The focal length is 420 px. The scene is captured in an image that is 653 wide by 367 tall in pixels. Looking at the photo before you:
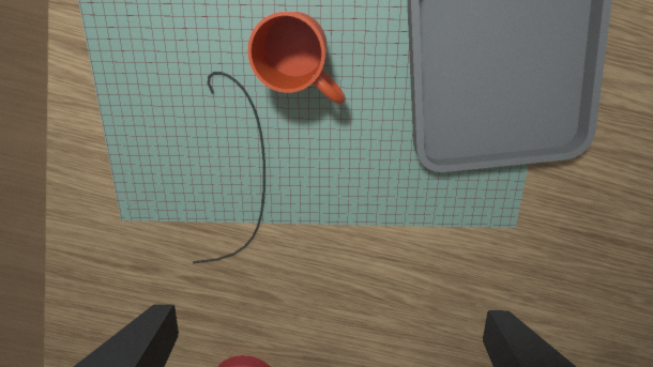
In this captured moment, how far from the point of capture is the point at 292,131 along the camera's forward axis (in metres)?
0.470

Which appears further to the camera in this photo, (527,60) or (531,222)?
(531,222)

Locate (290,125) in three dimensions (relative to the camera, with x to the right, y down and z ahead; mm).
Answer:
(-40, -64, 468)

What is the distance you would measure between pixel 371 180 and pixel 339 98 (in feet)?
0.427

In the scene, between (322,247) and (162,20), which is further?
(322,247)

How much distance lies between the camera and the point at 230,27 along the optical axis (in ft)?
1.414

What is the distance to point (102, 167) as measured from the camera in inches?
19.41

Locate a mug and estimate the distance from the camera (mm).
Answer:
(291, 55), 436 mm

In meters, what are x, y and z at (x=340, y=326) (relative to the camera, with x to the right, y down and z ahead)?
(0.019, 0.194, 0.572)

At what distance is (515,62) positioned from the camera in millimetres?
434

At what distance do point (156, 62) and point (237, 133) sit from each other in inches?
4.28

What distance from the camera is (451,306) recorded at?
1.823 ft

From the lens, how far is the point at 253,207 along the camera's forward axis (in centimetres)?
50.7

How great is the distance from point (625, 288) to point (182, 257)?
1.853 feet

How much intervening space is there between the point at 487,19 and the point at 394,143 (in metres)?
0.154

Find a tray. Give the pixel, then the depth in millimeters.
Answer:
(505, 75), 439 millimeters

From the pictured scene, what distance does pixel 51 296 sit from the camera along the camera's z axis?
564 millimetres

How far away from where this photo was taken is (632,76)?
0.441 m

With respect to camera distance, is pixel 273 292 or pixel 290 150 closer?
pixel 290 150
